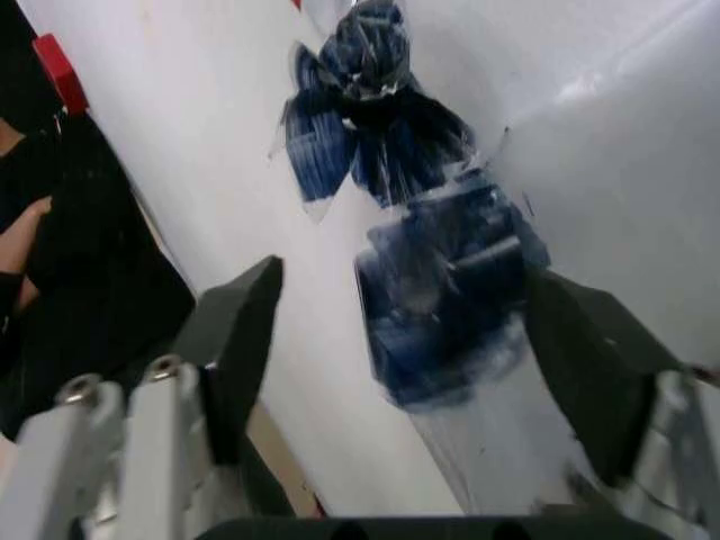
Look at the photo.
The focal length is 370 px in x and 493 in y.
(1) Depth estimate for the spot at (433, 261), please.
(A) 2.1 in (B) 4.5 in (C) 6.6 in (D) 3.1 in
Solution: (B) 4.5 in
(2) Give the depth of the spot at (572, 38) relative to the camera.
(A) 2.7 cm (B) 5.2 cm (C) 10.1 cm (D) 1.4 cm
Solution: (C) 10.1 cm
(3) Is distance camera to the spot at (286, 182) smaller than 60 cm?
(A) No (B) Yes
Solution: (B) Yes
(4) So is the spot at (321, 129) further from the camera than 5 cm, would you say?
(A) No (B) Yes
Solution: (B) Yes
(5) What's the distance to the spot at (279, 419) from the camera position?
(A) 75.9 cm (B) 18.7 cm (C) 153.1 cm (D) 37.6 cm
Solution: (A) 75.9 cm
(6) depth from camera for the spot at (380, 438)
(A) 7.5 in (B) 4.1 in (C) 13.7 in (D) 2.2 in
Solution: (C) 13.7 in
